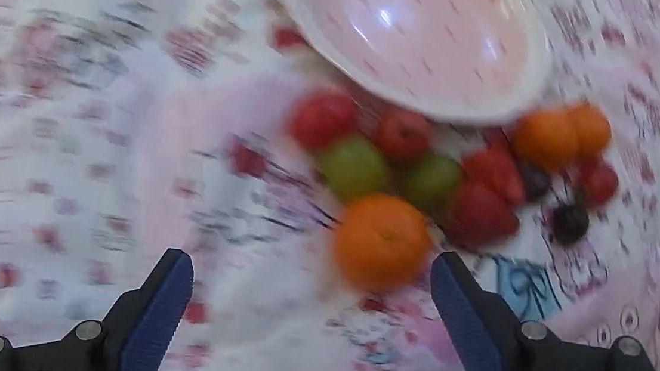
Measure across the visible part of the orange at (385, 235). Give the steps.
Real span ≈ 4.2 cm
Edge pixels: (361, 289), (402, 200)
Span in pixels = √((402 - 361)² + (289 - 200)²) = 98 px
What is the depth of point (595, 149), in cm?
18.7
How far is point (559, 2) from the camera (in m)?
0.264
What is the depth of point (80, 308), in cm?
13.8
